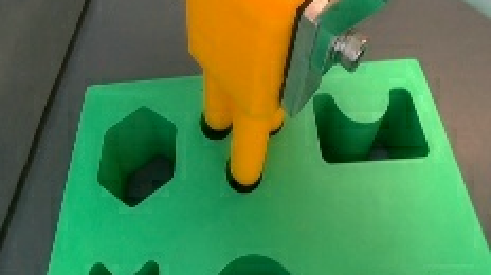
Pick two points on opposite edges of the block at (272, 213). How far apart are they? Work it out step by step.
True span ≈ 22.9 cm
Edge pixels: (60, 213), (475, 213)
Span in pixels = 475 - 60 = 415 px
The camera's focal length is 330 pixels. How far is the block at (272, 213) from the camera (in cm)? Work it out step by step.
Depth = focal length × true span / span in pixels = 330 × 22.9 / 415 = 18.2 cm
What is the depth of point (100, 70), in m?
0.31
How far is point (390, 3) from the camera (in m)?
0.31
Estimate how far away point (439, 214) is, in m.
0.17
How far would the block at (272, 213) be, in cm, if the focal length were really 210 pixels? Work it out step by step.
Depth = focal length × true span / span in pixels = 210 × 22.9 / 415 = 11.6 cm
